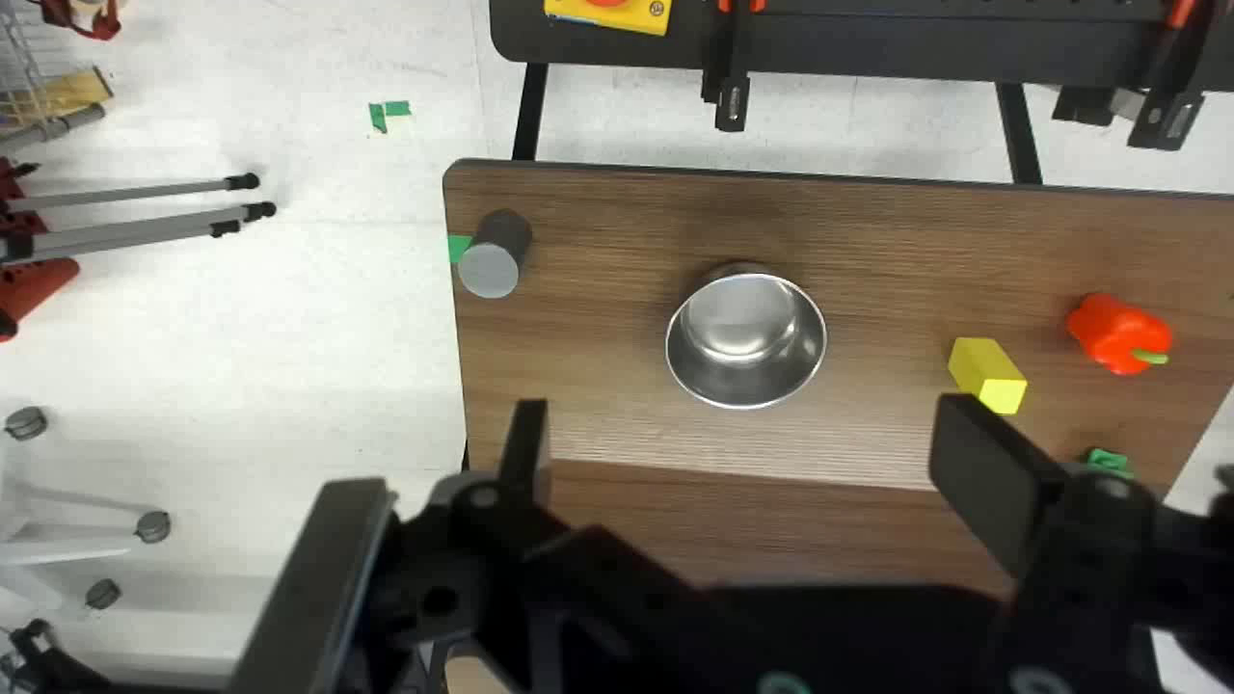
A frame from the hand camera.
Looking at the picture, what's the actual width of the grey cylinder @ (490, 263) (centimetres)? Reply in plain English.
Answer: It's about 3.8 cm across.
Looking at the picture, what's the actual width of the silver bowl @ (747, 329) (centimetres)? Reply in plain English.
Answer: It's about 11.4 cm across.
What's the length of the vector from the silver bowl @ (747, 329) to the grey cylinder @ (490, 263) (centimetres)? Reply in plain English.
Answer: Somewhere around 21.4 cm.
